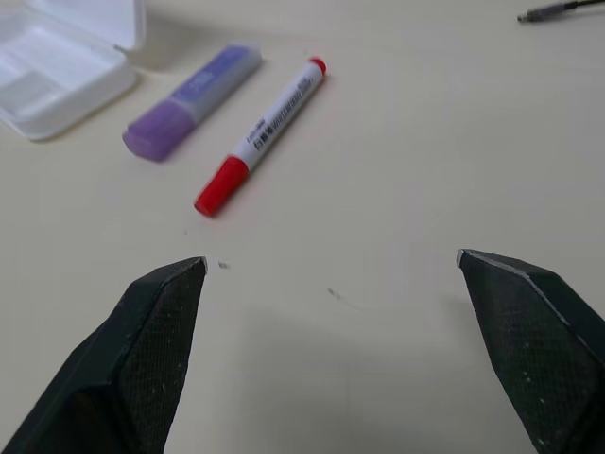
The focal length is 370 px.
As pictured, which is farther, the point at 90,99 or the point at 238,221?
the point at 90,99

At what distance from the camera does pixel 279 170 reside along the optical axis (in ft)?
0.64

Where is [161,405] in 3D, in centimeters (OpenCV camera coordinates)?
(-2.6, 3.4, 7.0)

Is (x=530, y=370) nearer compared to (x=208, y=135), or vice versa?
(x=530, y=370)

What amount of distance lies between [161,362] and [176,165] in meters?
0.15

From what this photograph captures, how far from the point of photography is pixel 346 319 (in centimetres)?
12.5

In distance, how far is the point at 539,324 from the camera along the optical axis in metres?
0.07

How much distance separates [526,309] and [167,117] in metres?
0.20

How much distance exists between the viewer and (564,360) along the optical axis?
6.3 cm

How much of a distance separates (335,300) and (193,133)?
0.463 feet

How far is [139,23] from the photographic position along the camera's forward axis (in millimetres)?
246

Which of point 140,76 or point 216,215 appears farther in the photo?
point 140,76

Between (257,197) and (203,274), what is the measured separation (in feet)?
0.29

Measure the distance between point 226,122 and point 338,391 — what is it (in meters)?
0.17

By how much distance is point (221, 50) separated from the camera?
0.828ft

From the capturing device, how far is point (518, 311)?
7.6 cm

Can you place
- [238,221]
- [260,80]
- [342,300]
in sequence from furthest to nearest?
[260,80] → [238,221] → [342,300]

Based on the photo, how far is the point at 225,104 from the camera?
0.23m

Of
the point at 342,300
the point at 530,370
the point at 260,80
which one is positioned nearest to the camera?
the point at 530,370

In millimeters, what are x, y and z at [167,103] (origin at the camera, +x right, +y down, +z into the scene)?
(-77, -73, 220)

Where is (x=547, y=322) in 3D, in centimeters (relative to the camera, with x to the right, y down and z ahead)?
(4.6, 1.7, 6.8)

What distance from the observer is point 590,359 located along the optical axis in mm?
59

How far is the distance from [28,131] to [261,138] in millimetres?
151
